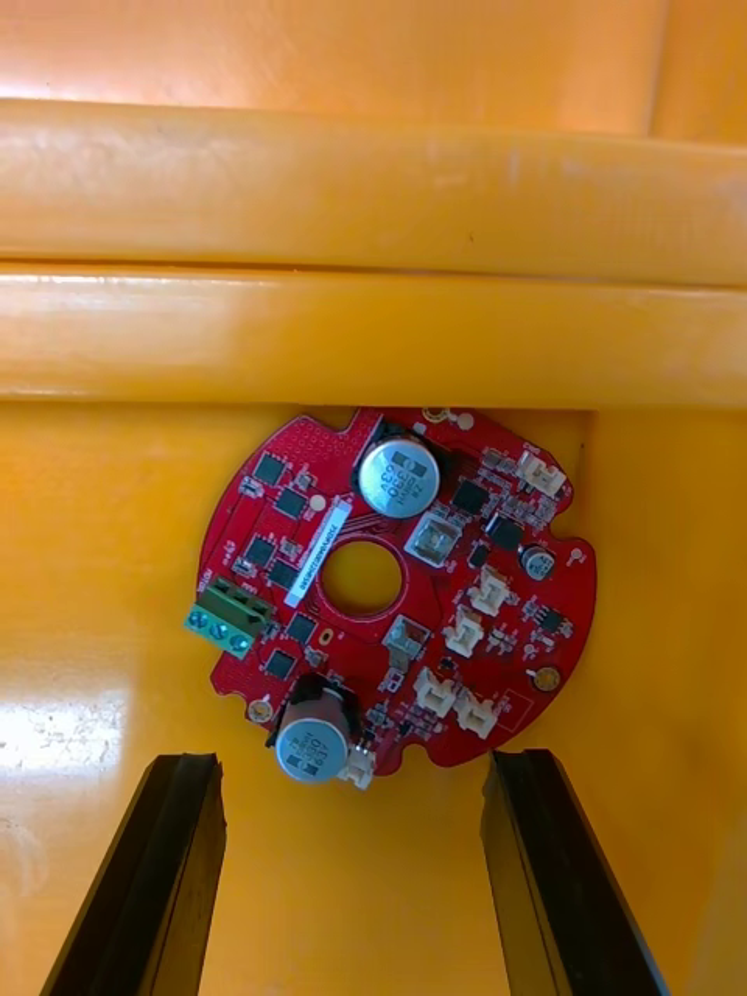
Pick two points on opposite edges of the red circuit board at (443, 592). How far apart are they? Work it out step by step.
True size: about 7.9 cm
Endpoints: (249, 592), (595, 592)
Size in pixels = 595 - 249 = 346 px
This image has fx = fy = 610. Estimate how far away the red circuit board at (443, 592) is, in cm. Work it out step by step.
Depth = focal length * true size / size in pixels = 610 * 7.9 / 346 = 13.9 cm
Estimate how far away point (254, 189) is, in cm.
6.4
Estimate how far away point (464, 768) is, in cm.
16.6
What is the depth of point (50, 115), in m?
0.06
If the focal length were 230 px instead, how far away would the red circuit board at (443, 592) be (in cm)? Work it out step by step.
Depth = focal length * true size / size in pixels = 230 * 7.9 / 346 = 5.3 cm
